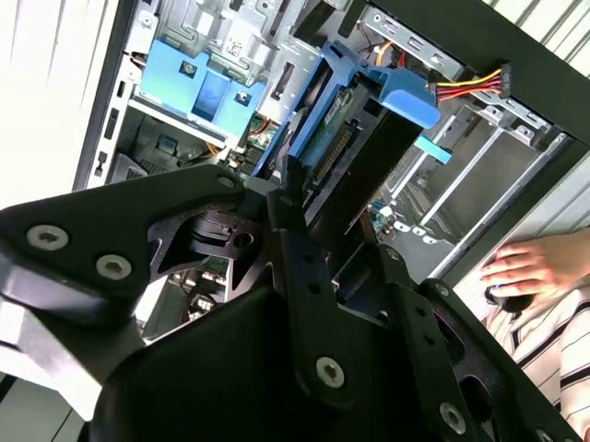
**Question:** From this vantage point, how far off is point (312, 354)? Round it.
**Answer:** 7 centimeters from the camera.

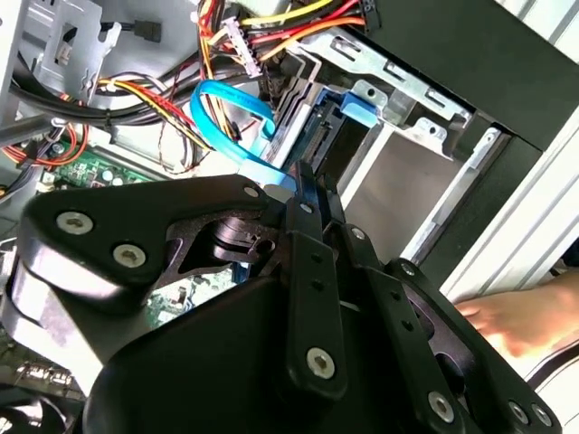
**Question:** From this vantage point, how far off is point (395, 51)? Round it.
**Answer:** 14 centimeters from the camera.

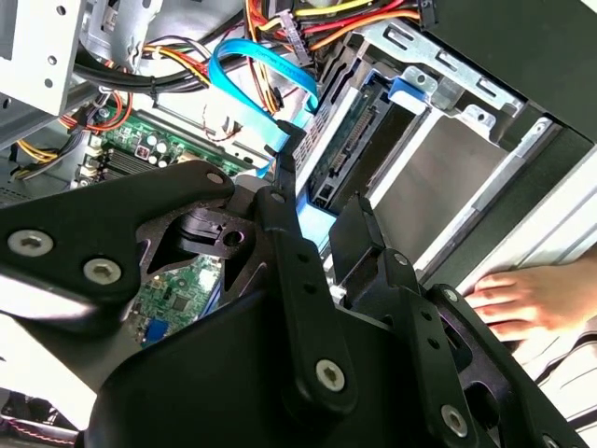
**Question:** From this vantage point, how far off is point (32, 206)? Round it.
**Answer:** 7 centimeters from the camera.

